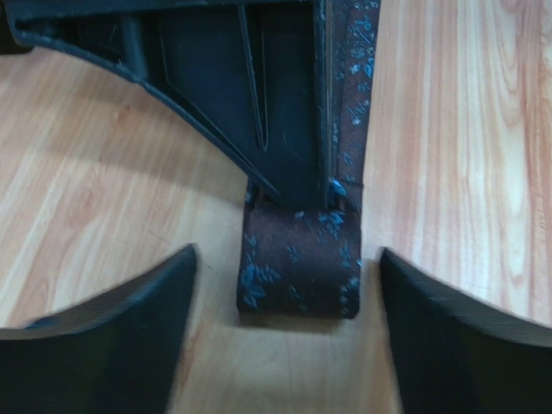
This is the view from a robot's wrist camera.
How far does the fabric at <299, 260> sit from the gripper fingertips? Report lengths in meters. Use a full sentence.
The fabric at <299, 260> lies roughly 0.017 meters from the fingertips.

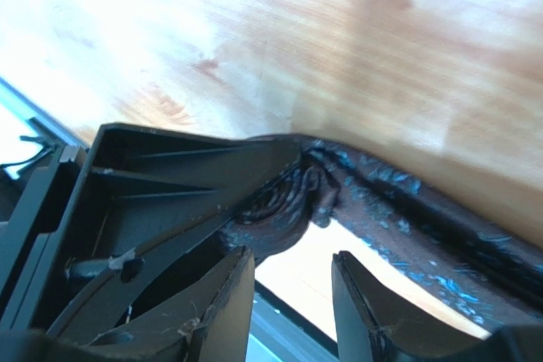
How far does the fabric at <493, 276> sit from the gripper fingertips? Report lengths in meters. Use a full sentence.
The fabric at <493, 276> lies roughly 0.068 meters from the fingertips.

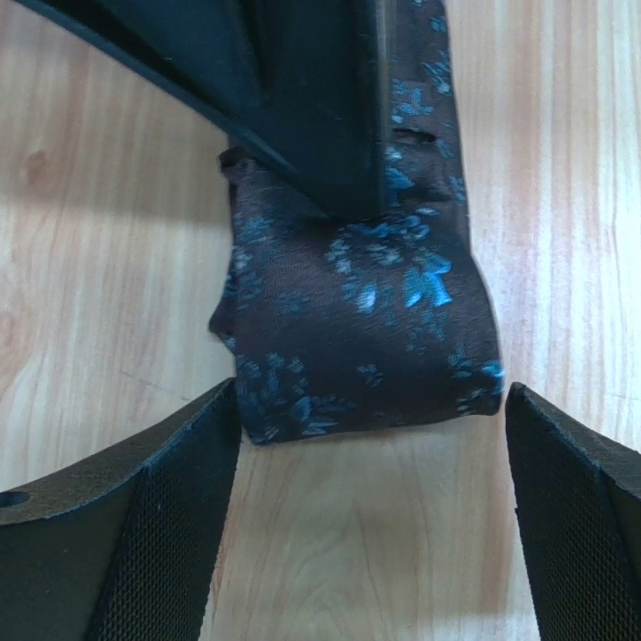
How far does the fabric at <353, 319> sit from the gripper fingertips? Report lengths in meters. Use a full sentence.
The fabric at <353, 319> lies roughly 0.035 meters from the fingertips.

